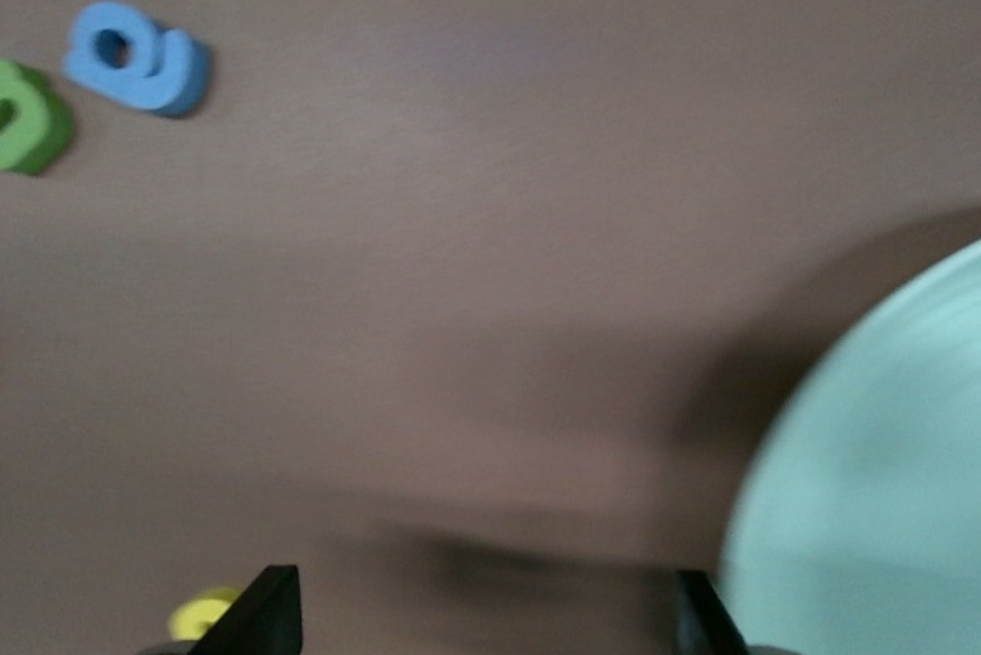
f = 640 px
Looking at the green plate near x=895, y=496 and the green letter near x=30, y=118, the one lying closer to the gripper's fingertips is the green plate.
The side of the image the blue letter near x=136, y=62 must move toward to reach the green plate near x=895, y=496 is the right.
The way the green plate near x=895, y=496 must go, vertically in the frame, to land at the blue letter near x=136, y=62 is up.
